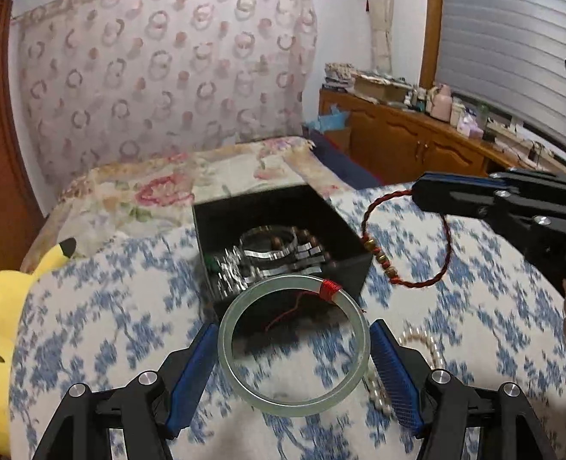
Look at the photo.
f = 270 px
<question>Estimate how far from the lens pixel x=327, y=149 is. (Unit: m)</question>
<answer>~1.32 meters</answer>
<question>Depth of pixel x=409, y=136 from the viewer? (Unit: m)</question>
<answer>~1.39 meters</answer>
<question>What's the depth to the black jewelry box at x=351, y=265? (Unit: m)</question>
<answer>~0.19 meters</answer>
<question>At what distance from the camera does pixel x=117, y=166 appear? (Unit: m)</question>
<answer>~1.12 meters</answer>
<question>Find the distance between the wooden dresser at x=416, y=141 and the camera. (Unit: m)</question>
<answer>~1.35 meters</answer>
